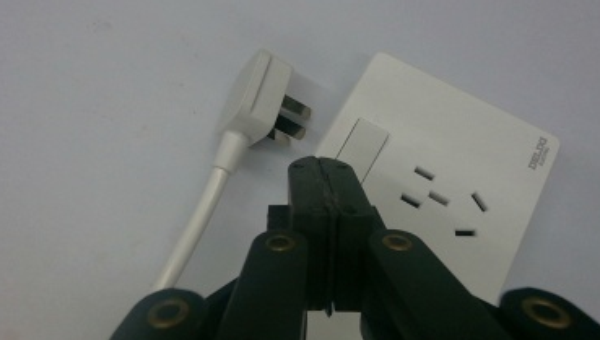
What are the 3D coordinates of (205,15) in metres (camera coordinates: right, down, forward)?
(-0.052, -0.085, 0.190)

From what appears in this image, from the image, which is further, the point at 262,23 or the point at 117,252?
the point at 262,23

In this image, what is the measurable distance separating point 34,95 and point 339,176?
17.7 cm

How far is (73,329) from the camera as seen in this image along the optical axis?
0.15 m

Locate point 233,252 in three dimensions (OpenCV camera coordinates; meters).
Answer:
(-0.030, 0.037, 0.158)

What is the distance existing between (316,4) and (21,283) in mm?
199

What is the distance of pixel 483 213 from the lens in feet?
0.45

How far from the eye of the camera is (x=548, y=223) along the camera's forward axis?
0.530 feet

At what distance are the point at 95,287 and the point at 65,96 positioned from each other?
9.9cm

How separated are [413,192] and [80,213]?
0.15 meters

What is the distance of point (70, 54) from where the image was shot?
18.4cm

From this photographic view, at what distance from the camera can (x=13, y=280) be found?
154 millimetres

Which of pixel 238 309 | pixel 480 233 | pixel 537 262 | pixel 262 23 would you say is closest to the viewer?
pixel 238 309

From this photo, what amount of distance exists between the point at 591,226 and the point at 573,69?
0.258 feet

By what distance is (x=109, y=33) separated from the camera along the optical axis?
0.19 metres

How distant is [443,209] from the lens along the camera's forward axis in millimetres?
138

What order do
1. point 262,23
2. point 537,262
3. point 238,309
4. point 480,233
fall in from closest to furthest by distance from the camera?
point 238,309, point 480,233, point 537,262, point 262,23

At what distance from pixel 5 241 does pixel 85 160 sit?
0.05 metres

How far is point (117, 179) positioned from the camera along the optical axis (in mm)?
166

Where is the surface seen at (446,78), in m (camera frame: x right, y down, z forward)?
(0.073, -0.046, 0.180)

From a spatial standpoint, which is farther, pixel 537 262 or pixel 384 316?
pixel 537 262

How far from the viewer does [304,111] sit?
0.550 ft

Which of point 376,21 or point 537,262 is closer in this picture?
point 537,262
